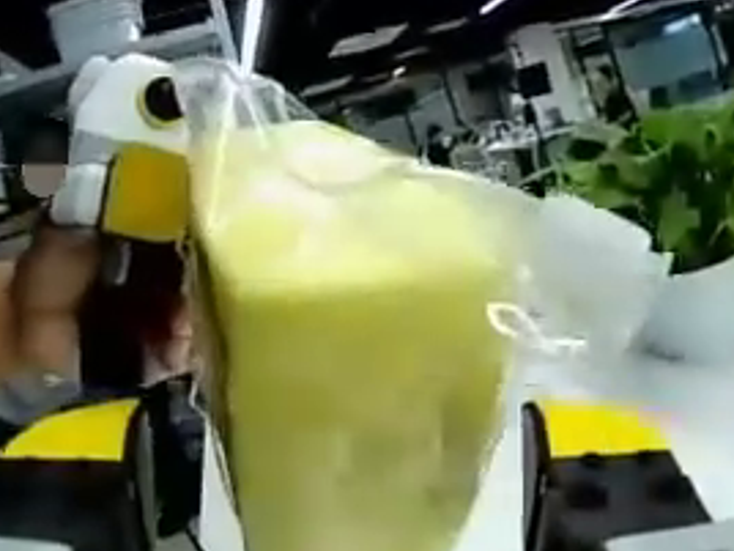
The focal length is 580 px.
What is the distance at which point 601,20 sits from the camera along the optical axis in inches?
187.10

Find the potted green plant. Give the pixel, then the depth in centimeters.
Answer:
(702, 193), 56.6 centimeters

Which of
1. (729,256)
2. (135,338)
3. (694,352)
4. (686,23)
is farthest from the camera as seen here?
(686,23)

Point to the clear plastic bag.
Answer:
(551,275)

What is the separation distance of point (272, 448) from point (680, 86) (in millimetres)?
5812

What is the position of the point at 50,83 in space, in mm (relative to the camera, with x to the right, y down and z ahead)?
(-1279, -724, 1978)

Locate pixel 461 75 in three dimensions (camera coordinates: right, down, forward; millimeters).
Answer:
(916, -1872, 5191)

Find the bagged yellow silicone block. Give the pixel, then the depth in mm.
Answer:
(346, 371), 65 mm

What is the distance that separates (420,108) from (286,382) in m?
5.508

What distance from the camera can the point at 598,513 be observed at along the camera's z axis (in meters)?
0.080

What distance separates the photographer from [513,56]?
5054 mm

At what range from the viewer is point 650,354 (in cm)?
72.2

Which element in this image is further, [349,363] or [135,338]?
[135,338]

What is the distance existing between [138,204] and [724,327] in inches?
27.23

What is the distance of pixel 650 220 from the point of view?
59.7 cm

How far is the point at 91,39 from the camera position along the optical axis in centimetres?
206.6

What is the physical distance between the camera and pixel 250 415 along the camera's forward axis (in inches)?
2.58

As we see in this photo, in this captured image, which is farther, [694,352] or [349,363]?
[694,352]

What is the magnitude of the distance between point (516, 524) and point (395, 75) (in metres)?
5.147

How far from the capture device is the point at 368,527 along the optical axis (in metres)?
0.077
